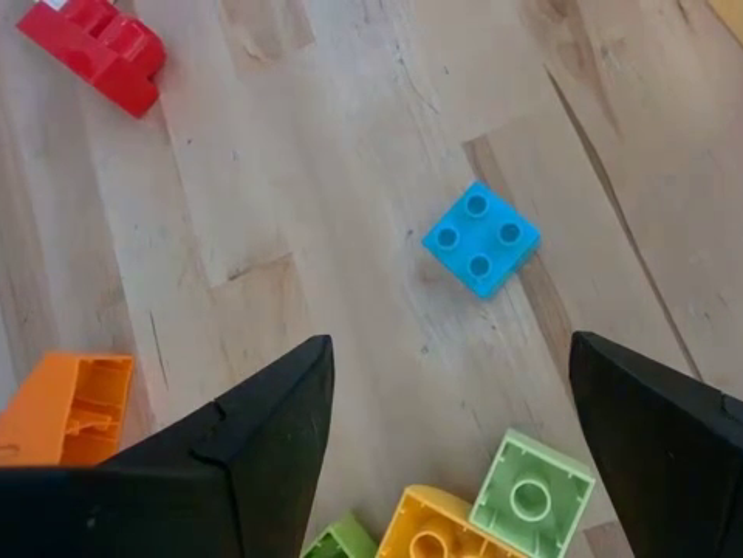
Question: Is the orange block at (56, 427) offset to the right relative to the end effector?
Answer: no

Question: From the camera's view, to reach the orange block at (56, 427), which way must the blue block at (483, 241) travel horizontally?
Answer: left

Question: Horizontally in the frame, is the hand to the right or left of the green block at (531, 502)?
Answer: left

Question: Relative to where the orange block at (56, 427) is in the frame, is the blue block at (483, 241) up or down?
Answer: up

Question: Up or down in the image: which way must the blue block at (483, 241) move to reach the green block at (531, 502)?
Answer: down

